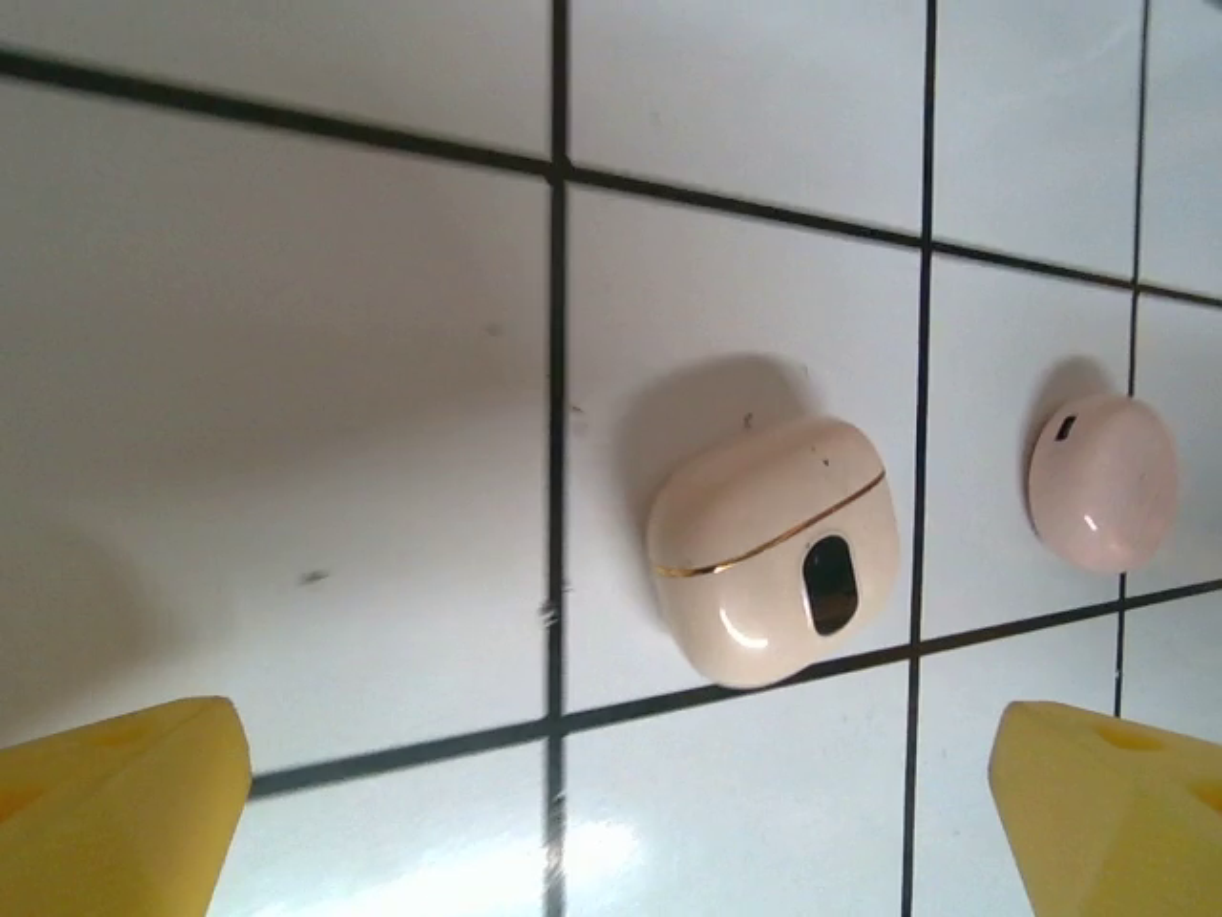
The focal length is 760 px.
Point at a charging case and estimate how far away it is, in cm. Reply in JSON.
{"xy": [774, 539], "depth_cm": 13.3}
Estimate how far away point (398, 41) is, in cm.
11.9
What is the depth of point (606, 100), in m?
0.138
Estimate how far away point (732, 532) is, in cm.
13.2
